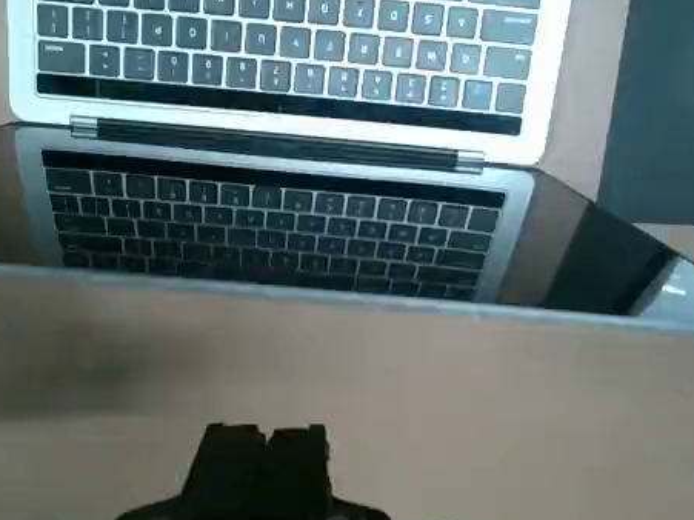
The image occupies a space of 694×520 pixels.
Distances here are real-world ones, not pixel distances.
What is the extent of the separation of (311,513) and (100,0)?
307 millimetres

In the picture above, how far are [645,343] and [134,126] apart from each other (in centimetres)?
34.4

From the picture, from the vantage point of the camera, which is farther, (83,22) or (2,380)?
(2,380)

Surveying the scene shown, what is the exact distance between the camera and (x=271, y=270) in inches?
6.72

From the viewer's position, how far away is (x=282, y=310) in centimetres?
36.9

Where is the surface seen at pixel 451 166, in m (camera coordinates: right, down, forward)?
(0.060, -0.054, 0.350)

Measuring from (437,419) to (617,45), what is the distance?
0.250 metres

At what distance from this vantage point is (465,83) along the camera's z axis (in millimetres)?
342

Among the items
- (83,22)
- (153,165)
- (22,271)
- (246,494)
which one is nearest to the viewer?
(246,494)

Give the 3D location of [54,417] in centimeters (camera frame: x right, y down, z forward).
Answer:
(-19.1, 10.4, 37.3)

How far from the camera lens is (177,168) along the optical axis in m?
0.274

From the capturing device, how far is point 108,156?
0.281 metres

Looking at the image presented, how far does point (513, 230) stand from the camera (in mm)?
234

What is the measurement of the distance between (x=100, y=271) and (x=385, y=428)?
0.910ft

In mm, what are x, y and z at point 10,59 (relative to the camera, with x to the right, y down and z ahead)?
(-187, -112, 318)

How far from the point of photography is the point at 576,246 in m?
0.221

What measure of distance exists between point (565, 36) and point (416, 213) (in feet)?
0.570

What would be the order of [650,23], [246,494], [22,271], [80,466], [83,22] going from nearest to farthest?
[246,494], [22,271], [83,22], [650,23], [80,466]

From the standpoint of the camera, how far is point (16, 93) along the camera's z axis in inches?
12.69

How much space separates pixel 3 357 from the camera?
14.22 inches

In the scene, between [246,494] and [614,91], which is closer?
[246,494]

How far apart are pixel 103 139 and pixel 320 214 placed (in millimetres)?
158

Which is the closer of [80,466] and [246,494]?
[246,494]
